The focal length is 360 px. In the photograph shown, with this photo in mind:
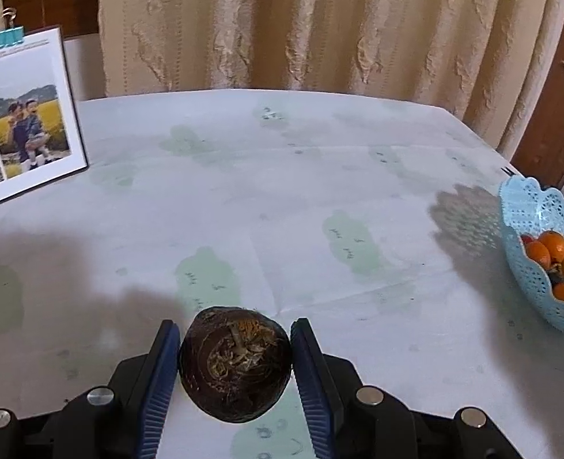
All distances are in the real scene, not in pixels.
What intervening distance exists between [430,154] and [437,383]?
319mm

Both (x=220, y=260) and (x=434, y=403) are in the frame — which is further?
(x=220, y=260)

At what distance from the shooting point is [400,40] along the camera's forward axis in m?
0.74

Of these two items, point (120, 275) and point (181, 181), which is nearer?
point (120, 275)

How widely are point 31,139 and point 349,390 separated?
1.036 feet

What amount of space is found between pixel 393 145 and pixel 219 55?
0.31 metres

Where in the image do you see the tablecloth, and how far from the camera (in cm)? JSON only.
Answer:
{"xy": [295, 181], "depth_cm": 33.3}

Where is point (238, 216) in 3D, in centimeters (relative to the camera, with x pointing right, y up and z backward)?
(-3.5, 1.0, -28.5)

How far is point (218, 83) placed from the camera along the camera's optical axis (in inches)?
22.14

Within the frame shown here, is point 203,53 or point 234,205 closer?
point 234,205

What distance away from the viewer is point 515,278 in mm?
266

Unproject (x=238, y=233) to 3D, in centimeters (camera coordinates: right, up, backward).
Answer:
(-3.4, -0.3, -27.1)

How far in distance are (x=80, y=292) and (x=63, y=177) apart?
14.0 cm

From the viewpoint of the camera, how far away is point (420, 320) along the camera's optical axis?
0.783 ft

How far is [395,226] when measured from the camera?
0.31 m

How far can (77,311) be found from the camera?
0.638ft

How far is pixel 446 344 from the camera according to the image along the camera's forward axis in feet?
0.74

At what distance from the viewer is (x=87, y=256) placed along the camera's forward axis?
22.7 cm
